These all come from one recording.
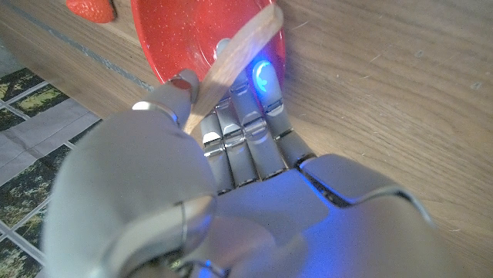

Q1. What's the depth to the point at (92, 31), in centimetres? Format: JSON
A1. {"estimate_cm": 30.7}

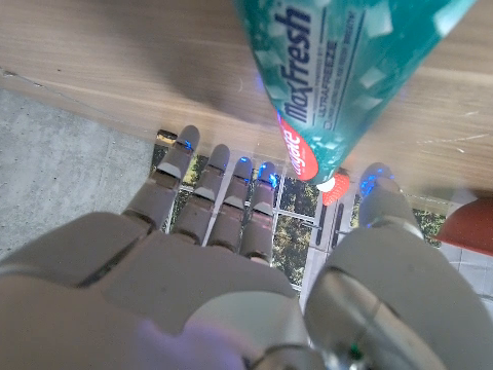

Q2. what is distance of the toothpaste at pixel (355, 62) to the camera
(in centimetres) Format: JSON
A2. {"estimate_cm": 5.9}

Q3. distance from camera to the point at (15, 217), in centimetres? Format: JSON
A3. {"estimate_cm": 52.2}

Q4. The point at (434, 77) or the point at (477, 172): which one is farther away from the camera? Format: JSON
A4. {"estimate": "point at (477, 172)"}

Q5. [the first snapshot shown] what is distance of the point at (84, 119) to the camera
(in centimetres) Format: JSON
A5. {"estimate_cm": 56.5}

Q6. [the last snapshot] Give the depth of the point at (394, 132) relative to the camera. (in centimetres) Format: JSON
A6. {"estimate_cm": 13.8}

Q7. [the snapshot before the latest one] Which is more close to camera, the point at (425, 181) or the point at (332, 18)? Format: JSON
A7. {"estimate": "point at (332, 18)"}

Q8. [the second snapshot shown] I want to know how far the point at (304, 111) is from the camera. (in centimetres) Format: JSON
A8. {"estimate_cm": 9.2}

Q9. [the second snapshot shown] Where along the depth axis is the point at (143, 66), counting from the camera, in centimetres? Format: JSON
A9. {"estimate_cm": 14.8}

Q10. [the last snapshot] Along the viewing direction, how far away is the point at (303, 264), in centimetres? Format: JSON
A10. {"estimate_cm": 67.4}

